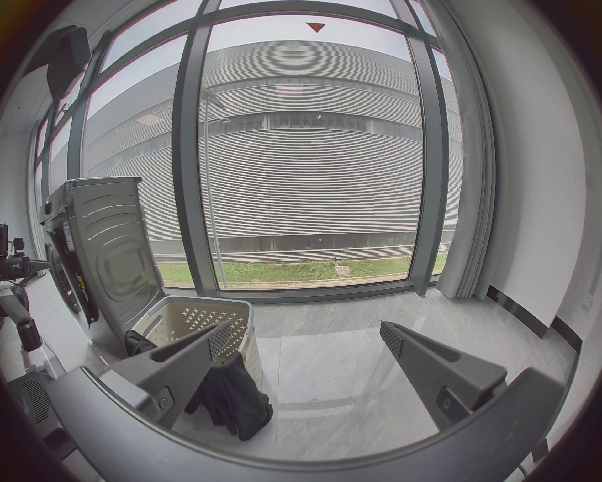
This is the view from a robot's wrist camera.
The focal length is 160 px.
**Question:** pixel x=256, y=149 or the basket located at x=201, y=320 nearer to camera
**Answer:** The basket located at x=201, y=320 is nearer.

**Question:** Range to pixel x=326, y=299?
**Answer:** Roughly 1.024 m from the viewpoint.

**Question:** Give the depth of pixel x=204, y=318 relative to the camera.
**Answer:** 0.521 m from the camera.

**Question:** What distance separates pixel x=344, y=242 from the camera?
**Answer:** I'd say 0.999 m.

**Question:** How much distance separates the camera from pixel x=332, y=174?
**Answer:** Somewhere near 0.867 m.

